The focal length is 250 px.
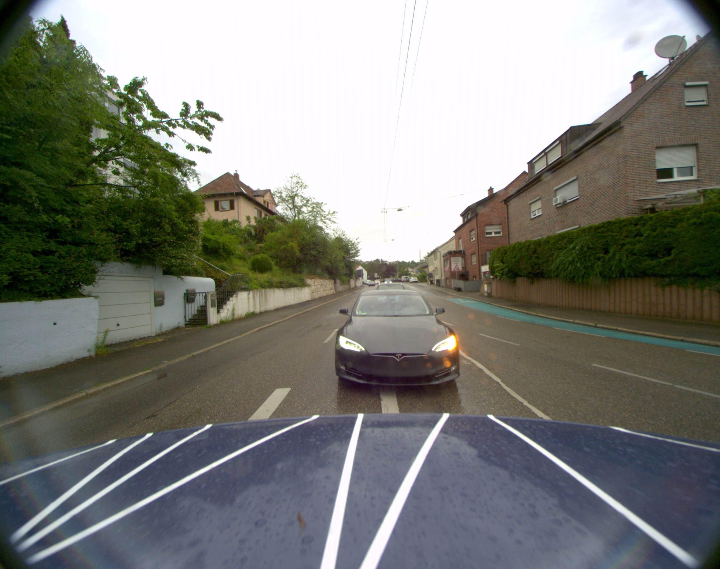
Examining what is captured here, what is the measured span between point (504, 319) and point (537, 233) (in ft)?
35.7

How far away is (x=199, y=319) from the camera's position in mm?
11056

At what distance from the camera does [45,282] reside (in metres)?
5.40

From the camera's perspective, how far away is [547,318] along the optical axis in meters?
11.2

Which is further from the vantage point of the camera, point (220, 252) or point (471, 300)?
point (471, 300)

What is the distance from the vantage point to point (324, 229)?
114 ft

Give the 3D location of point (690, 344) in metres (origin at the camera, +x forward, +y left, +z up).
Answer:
(6.76, -8.80, -1.52)

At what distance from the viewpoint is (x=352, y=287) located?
172 feet

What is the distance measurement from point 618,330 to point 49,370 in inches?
621

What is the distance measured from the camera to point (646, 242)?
9.49m

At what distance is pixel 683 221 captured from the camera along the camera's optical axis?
866cm

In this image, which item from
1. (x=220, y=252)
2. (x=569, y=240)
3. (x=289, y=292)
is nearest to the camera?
(x=569, y=240)

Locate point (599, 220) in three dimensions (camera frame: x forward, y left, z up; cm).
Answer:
(1339, -1263, 351)

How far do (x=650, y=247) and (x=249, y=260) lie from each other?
21875 mm

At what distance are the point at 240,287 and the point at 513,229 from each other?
21.8 metres

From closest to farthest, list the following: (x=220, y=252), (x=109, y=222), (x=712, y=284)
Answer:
(x=109, y=222) < (x=712, y=284) < (x=220, y=252)

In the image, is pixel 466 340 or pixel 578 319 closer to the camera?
pixel 466 340

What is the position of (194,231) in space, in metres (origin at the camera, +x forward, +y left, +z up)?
(9.77, 6.47, 2.14)

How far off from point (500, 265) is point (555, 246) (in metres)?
4.45

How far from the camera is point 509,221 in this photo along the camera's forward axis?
2221cm

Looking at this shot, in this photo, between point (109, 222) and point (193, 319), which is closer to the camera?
point (109, 222)

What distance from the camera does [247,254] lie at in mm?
21260

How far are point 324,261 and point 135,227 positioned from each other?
22685 mm
